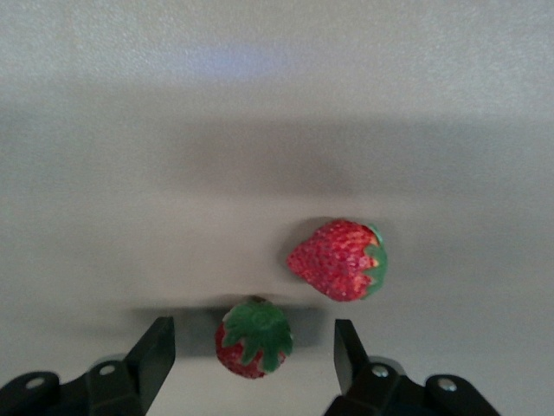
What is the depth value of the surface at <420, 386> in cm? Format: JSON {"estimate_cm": 10.9}
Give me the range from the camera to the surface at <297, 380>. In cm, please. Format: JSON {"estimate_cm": 16.6}
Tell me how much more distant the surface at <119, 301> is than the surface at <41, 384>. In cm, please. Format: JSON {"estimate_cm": 4.5}
